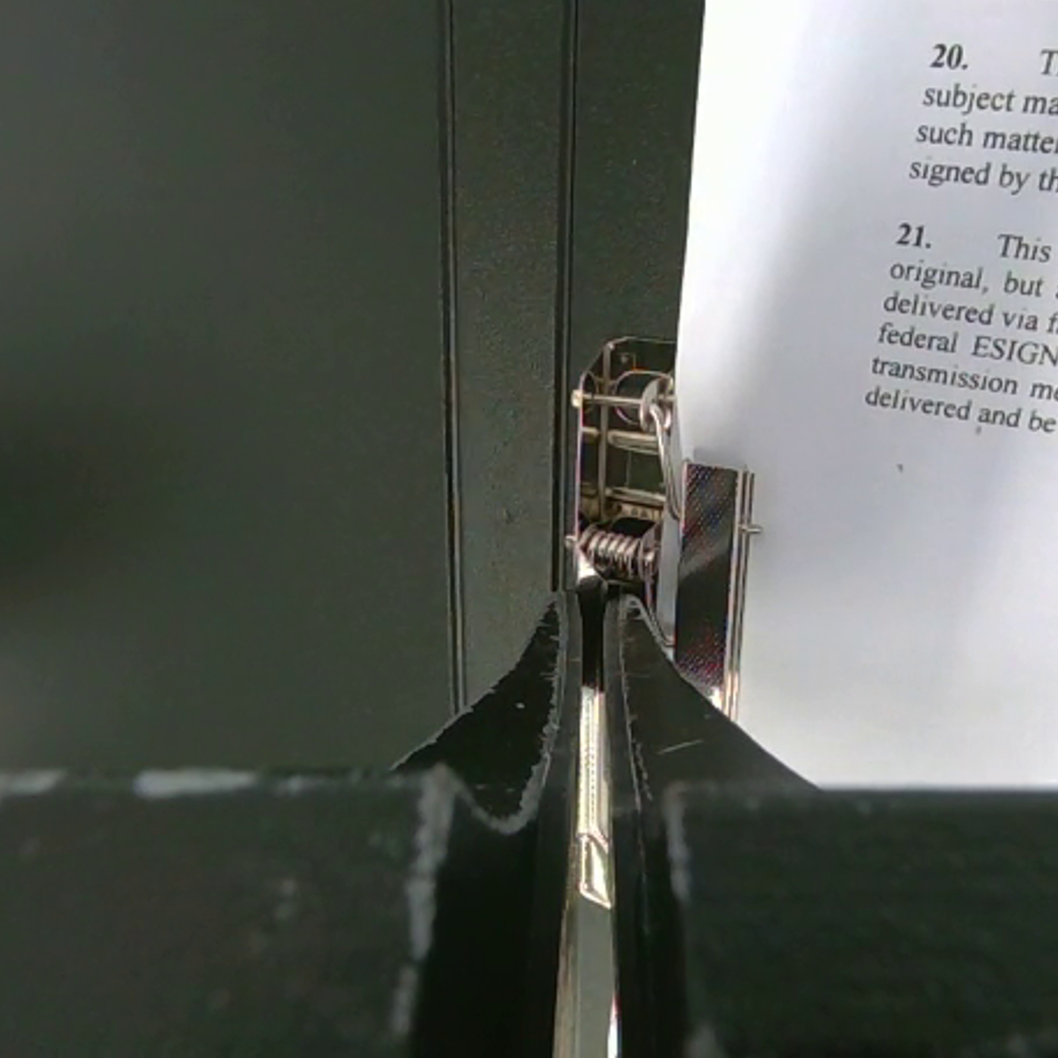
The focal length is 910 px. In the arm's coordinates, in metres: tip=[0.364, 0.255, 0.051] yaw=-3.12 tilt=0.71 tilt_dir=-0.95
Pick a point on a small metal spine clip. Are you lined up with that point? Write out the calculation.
Small metal spine clip: pixel (636, 523)
Spot straight below the gripper: (629, 584)
Error right in the picture ≈ 0.005 m
Error up in the picture ≈ 0.016 m
Picture right, in the arm's axes = (cos(yaw), sin(yaw)) = (cos(-3.12), sin(-3.12)) = (-1.000, -0.022)
Picture up, in the arm's axes = (-sin(yaw), cos(yaw)) = (0.022, -1.000)
Move = error right * picture right + error up * picture up = 0.005 * (-1.000, -0.022) + 0.016 * (0.022, -1.000) = (-0.005, -0.016) m
New position = tip + move = (0.364, 0.255) + (-0.005, -0.016) = (0.359, 0.239) m
Distance to move = sqrt((-0.005)^2 + (-0.016)^2) = 0.017 m
Lined up (within 0.02 m)? 0.017 < 0.02, so yes
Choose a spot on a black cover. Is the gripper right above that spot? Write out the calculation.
Black cover: pixel (154, 339)
Spot straight below the gripper: (629, 584)
Error right in the picture ≈ -0.109 m
Error up in the picture ≈ 0.038 m
Picture right, in the arm's axes = (cos(yaw), sin(yaw)) = (cos(-3.12), sin(-3.12)) = (-1.000, -0.022)
Picture up, in the arm's axes = (-sin(yaw), cos(yaw)) = (0.022, -1.000)
Move = error right * picture right + error up * picture up = -0.109 * (-1.000, -0.022) + 0.038 * (0.022, -1.000) = (0.110, -0.036) m
New position = tip + move = (0.364, 0.255) + (0.110, -0.036) = (0.474, 0.219) m
Distance to move = sqrt(0.110^2 + (-0.036)^2) = 0.116 m
Lined up (within 0.02 m)? 0.116 >= 0.02, so no
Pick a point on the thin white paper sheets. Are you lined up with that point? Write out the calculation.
Thin white paper sheets: pixel (1012, 641)
Spot straight below the gripper: (629, 584)
Error right in the picture ≈ 0.062 m
Error up in the picture ≈ 0.002 m
Picture right, in the arm's axes = (cos(yaw), sin(yaw)) = (cos(-3.12), sin(-3.12)) = (-1.000, -0.022)
Picture up, in the arm's axes = (-sin(yaw), cos(yaw)) = (0.022, -1.000)
Move = error right * picture right + error up * picture up = 0.062 * (-1.000, -0.022) + 0.002 * (0.022, -1.000) = (-0.062, -0.003) m
New position = tip + move = (0.364, 0.255) + (-0.062, -0.003) = (0.302, 0.252) m
Distance to move = sqrt((-0.062)^2 + (-0.003)^2) = 0.062 m
Lined up (within 0.02 m)? 0.062 >= 0.02, so no
